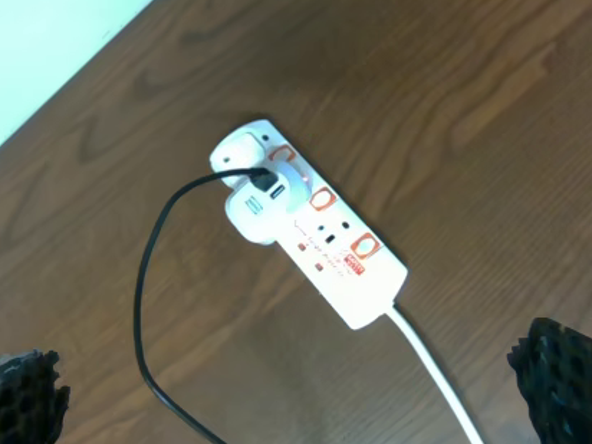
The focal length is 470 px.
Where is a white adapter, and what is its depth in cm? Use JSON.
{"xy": [289, 209], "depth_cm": 37.8}
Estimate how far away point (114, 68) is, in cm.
52.5
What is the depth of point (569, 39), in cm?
39.7
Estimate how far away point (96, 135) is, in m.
0.513
